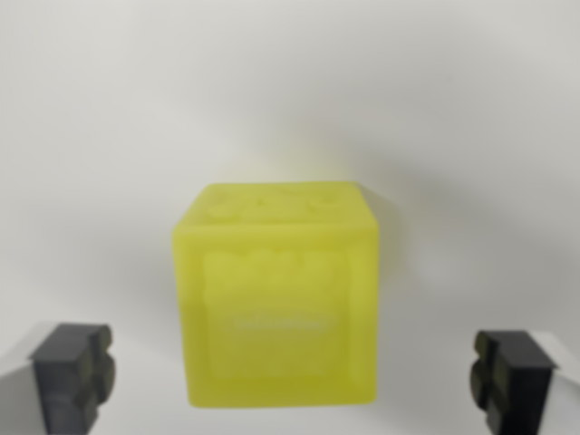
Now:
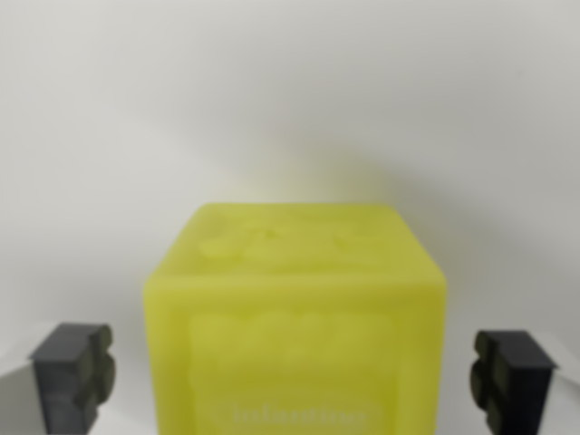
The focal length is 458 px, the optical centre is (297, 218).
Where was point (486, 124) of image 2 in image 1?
[424, 120]
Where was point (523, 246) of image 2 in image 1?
[457, 215]
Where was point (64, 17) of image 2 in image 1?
[102, 43]
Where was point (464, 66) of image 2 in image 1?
[405, 76]
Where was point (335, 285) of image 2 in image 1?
[301, 232]
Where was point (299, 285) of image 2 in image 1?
[276, 233]
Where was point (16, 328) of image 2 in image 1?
[62, 286]
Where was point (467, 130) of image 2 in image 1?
[409, 125]
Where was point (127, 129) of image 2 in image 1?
[149, 127]
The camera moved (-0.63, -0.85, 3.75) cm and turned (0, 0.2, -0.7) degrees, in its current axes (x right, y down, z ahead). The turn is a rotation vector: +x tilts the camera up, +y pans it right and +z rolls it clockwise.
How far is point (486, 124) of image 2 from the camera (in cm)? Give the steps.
In image 1: (424, 120)
Lens distortion: small
Without the rotation = (424, 120) rotated by (0, -0.2, 0.7) degrees = (423, 122)
Parallax in x = 423 - 486 = -63 px
Pixels from centre = 423 - 297 = 126 px
Depth = (focal length · move right - pixels from centre · move ahead) / parallax = (458 · (-0.63) - 126 · 3.75) / (-63) = (-288.54 - 472.5) / (-63) = -761.04 / (-63) = 12.1 cm
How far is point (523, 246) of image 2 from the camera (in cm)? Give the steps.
In image 1: (457, 215)
Lens distortion: small
Without the rotation = (457, 215) rotated by (0, -0.2, 0.7) degrees = (455, 217)
Parallax in x = 455 - 523 = -68 px
Pixels from centre = 455 - 297 = 158 px
Depth = (focal length · move right - pixels from centre · move ahead) / parallax = (458 · (-0.63) - 158 · 3.75) / (-68) = (-288.54 - 592.5) / (-68) = -881.04 / (-68) = 13.0 cm
